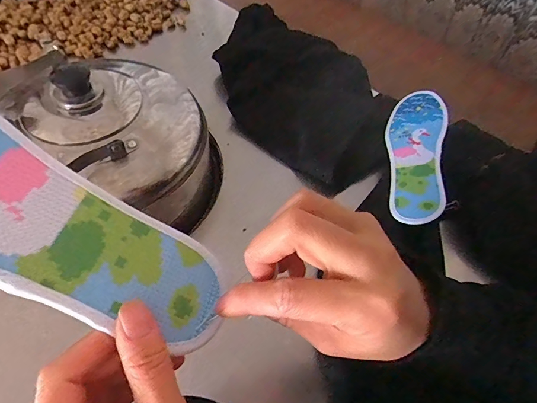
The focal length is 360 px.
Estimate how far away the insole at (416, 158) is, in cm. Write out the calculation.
Opposite edges: (416, 91), (416, 224)
True size ≈ 18.0 cm
Size in the image = 224 - 91 = 133 px
Depth = focal length * true size / size in the image = 360 * 18.0 / 133 = 48.7 cm
